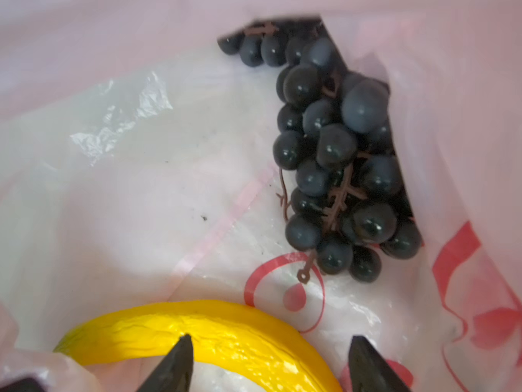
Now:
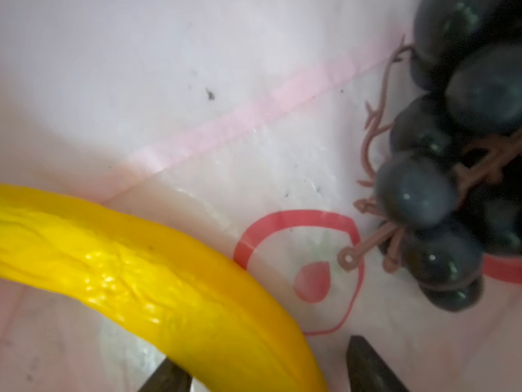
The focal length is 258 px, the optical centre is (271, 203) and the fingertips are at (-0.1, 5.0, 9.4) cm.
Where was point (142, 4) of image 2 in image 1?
[155, 186]
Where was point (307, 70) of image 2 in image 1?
[248, 183]
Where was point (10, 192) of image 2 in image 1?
[124, 312]
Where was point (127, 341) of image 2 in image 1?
[203, 379]
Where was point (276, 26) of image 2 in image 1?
[224, 168]
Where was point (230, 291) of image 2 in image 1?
[242, 319]
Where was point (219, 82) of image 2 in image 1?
[206, 209]
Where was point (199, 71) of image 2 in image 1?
[194, 207]
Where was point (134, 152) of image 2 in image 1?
[175, 266]
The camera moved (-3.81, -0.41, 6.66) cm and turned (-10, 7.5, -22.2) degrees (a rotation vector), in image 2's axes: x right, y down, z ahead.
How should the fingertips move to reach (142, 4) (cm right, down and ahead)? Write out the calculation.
Match in image 1: (155, 186)
Lens distortion: small, but non-square pixels can throw off triangulation
Estimated depth ≈ 9.5 cm
Right of the camera ≈ -4.8 cm
Down from the camera ≈ -6.9 cm
Offset = (right, down, depth) − fingertips = (-4.8, -6.9, 9.5) − (-0.1, 5.0, 9.4) = (-4.7, -11.9, 0.1) cm
Would closing now pinch that exact spot? no
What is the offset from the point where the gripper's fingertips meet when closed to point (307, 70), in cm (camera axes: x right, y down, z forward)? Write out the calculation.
Match in image 1: (248, 183)
Lens distortion: small
Without the rotation = (248, 183) rotated by (10, -7.5, 22.2) degrees = (232, 122)
Parallax in x = 232 − 307 = -75 px
Pixels from centre = 232 − 271 = -39 px
Depth = (focal length × move right − pixels from centre × move ahead) / parallax = (258 × (-3.81) − (-39) × 6.66) / (-75) = (-982.98 − (-259.74)) / (-75) = -723.24 / (-75) = 9.6 cm
Right of the camera ≈ 1.3 cm
Down from the camera ≈ -4.7 cm
Offset = (right, down, depth) − fingertips = (1.3, -4.7, 9.6) − (-0.1, 5.0, 9.4) = (1.4, -9.7, 0.2) cm
Would closing now pinch that exact spot? no
